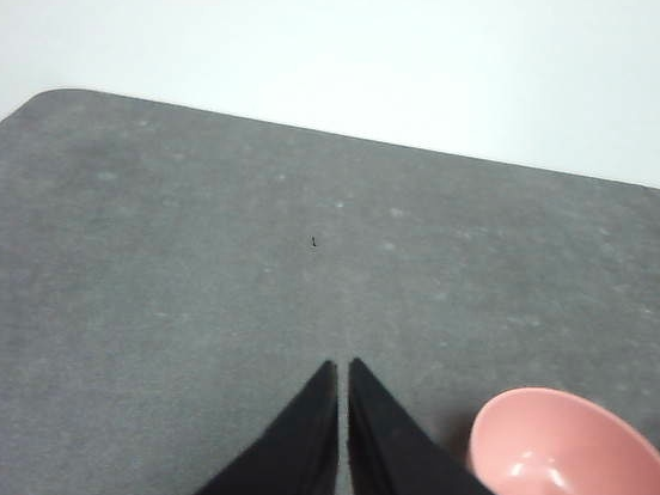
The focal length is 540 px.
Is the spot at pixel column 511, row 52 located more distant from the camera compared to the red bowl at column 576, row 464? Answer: yes
